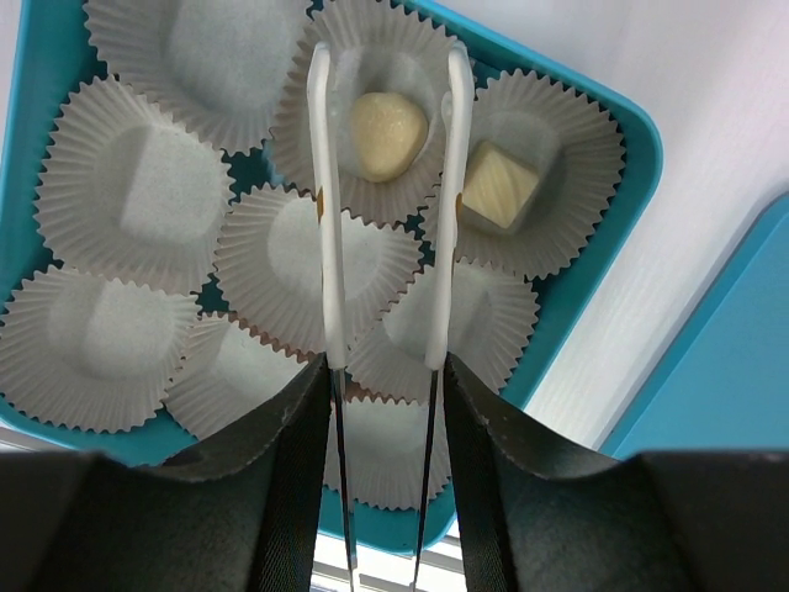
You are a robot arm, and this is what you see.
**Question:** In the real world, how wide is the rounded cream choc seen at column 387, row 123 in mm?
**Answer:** 27 millimeters

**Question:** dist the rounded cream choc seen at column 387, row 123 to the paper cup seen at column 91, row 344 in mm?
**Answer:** 159 millimeters

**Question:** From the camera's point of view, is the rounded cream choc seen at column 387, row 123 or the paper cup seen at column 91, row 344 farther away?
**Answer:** the paper cup

